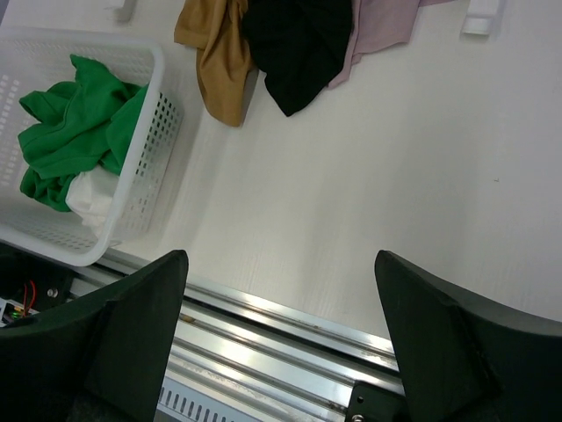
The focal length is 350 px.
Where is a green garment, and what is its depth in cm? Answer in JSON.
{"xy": [86, 116], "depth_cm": 42.2}
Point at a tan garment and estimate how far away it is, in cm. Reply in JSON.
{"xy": [207, 26], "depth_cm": 46.1}
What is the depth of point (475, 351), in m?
0.073
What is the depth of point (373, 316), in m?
0.365
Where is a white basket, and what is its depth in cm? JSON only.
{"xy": [33, 54], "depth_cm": 48.3}
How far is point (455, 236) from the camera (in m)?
0.353
